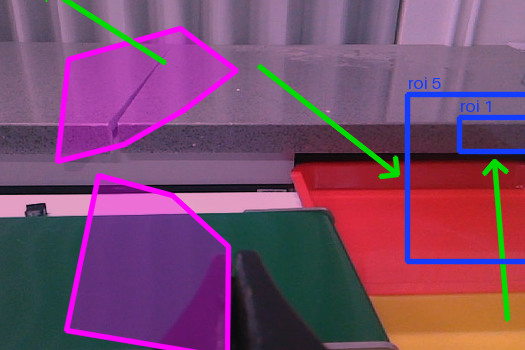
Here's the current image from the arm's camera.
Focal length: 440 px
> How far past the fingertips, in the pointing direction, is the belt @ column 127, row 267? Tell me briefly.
About 6.9 inches, forward only.
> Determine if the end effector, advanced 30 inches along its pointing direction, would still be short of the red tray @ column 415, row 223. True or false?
False.
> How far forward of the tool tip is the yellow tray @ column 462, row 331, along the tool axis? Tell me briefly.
Something like 7.3 inches.
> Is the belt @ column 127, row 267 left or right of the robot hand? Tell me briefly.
Left for the belt @ column 127, row 267.
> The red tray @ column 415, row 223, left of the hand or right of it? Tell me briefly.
Should be right.
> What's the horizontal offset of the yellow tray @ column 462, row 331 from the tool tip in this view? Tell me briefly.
Around 6.8 inches to the right.
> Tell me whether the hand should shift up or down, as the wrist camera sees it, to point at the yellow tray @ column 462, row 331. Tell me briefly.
In the picture, down.
